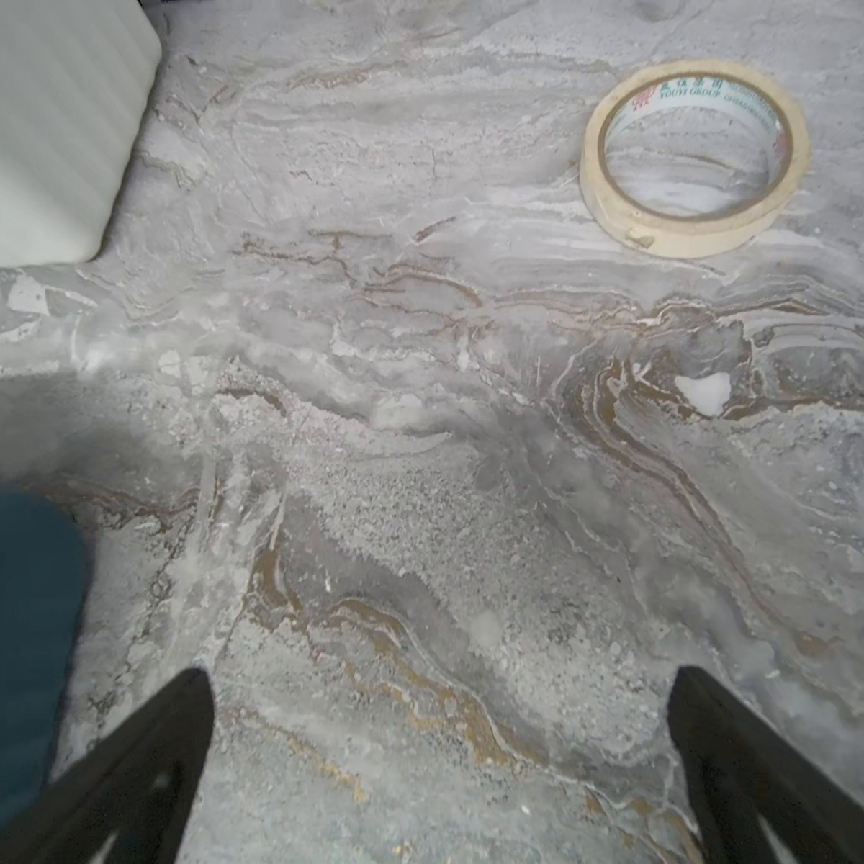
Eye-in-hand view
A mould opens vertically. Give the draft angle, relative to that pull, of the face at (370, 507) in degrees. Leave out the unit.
90
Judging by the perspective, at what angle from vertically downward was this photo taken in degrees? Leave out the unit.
22
